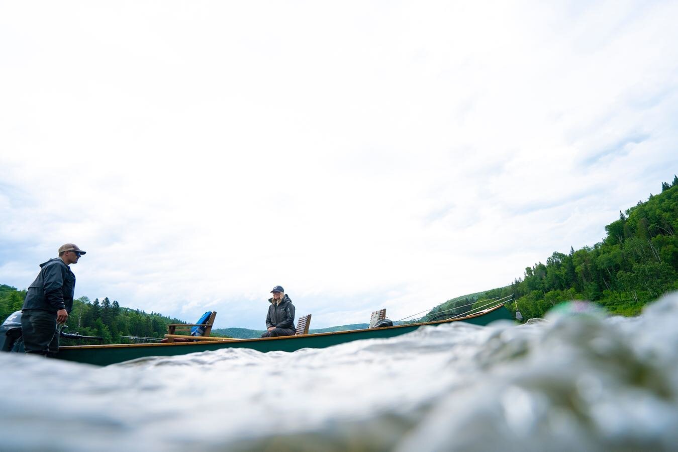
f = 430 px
Could you tell me the width of the man standing in canoe at (50, 301)?
=> That'd be about 0.54 meters.
I need the width of the dark hooded jacket at (52, 288).
=> Just about 0.51 meters.
What is the Euclidean distance between the dark hooded jacket at (52, 288) and the man standing in canoe at (50, 301)?
=> roughly 0.18 meters
how far away is the dark hooded jacket at (52, 288) from the camera in this shot
=> Around 4.90 meters.
